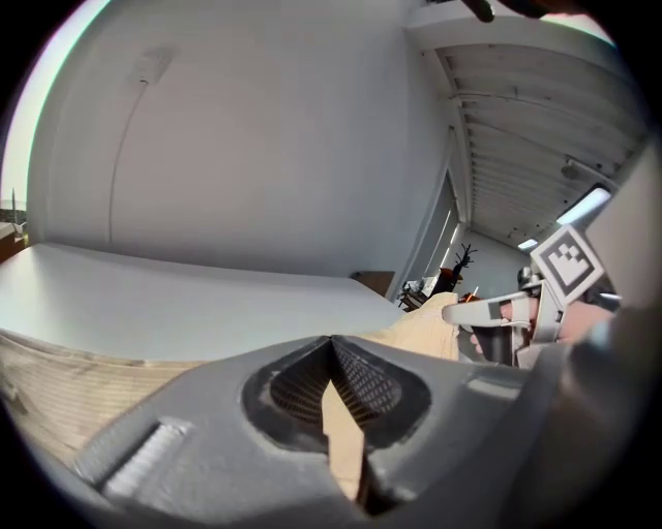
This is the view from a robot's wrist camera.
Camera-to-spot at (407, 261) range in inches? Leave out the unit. 58.1
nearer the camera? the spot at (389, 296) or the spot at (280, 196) spot at (280, 196)
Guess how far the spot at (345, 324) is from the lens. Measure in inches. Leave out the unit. 13.6
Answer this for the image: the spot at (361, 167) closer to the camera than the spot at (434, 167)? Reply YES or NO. YES
